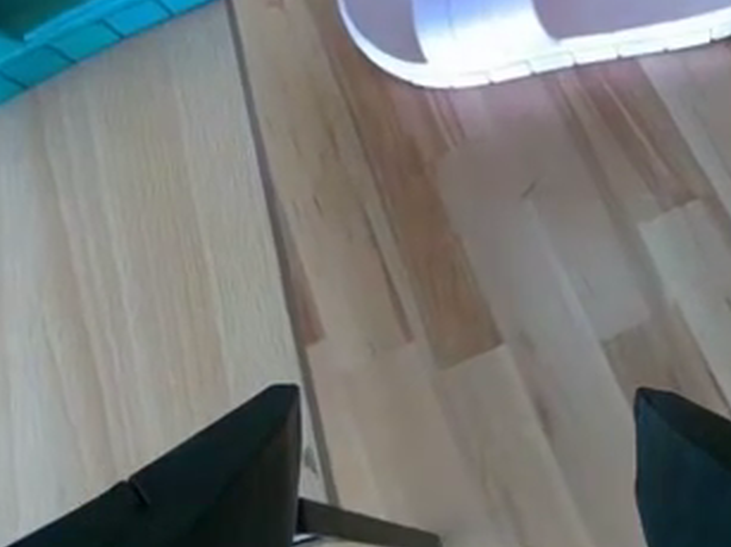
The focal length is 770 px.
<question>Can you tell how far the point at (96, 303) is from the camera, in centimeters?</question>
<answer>31.1 cm.</answer>
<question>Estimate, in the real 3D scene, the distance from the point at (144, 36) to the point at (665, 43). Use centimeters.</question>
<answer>It comes to 27.6 cm.</answer>
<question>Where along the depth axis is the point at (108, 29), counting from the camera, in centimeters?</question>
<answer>I'd estimate 33.2 cm.</answer>
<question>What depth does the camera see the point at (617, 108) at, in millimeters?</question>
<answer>Depth: 426 mm.</answer>
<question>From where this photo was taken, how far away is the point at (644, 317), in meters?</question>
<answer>Maybe 0.386 m.</answer>
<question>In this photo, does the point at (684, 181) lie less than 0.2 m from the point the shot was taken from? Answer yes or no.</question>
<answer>no</answer>
